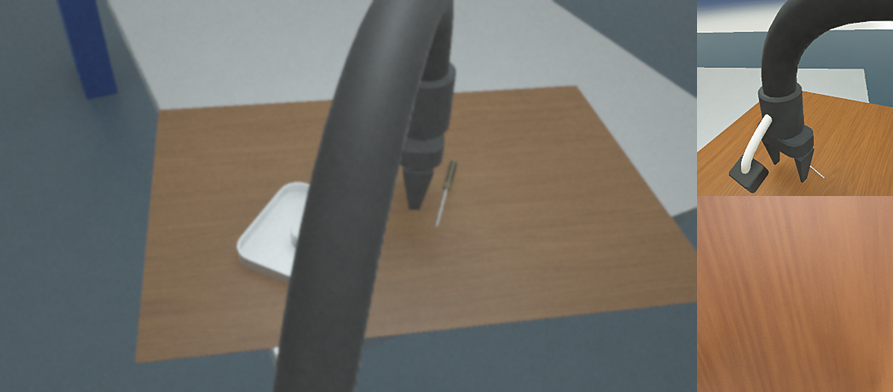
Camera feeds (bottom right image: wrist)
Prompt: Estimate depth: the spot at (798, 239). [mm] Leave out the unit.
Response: 86

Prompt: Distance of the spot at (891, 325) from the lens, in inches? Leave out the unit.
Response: 4.2

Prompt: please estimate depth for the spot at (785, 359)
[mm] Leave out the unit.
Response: 109

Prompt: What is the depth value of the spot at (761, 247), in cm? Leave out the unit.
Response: 8.6

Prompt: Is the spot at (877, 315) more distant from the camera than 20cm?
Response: No

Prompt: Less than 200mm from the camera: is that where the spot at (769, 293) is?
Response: Yes

